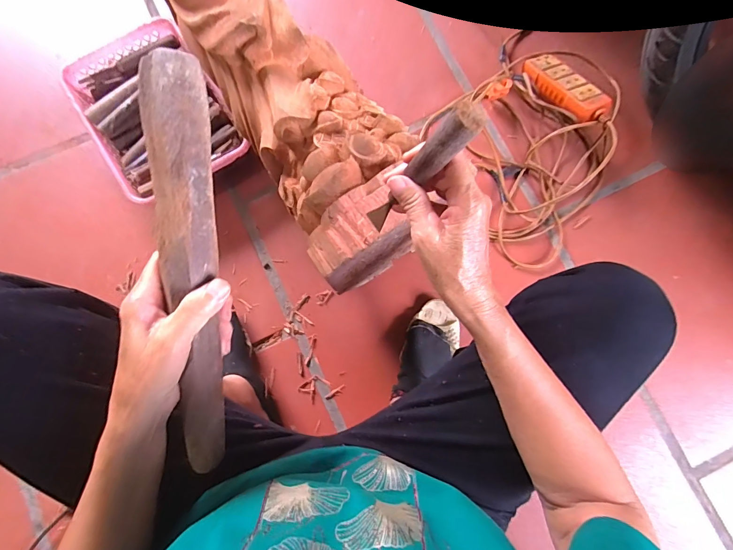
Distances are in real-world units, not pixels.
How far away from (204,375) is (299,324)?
37.6cm

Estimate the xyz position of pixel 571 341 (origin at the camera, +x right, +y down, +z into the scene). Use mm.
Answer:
(187, 61, 341)

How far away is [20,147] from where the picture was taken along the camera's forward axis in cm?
72.2

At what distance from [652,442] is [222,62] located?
36.98 inches

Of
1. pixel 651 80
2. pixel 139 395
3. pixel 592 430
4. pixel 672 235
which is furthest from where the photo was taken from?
pixel 672 235

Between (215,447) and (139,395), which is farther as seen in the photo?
(215,447)

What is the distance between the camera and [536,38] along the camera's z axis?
2.570 ft

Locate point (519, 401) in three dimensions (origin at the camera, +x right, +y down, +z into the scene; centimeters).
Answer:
(12.9, 10.7, 31.7)

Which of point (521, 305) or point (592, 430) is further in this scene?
point (521, 305)

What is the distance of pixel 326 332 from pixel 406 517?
1.368 feet

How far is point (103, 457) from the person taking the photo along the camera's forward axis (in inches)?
11.29

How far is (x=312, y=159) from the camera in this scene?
0.448 m

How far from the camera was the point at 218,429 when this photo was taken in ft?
1.090

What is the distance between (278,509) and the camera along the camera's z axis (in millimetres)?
298

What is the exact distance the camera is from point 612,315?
336 millimetres

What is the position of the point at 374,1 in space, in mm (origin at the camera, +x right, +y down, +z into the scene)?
(17, -576, 789)

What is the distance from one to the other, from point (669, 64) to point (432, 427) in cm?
65.2

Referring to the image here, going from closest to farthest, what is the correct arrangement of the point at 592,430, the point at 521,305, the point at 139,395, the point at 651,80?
1. the point at 139,395
2. the point at 592,430
3. the point at 521,305
4. the point at 651,80

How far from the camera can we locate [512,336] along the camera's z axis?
309 millimetres

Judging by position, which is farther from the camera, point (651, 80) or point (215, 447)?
point (651, 80)

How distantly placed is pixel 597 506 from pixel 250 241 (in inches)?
24.88

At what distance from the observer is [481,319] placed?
1.000 ft

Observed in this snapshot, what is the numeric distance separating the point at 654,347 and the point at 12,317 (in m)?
0.540
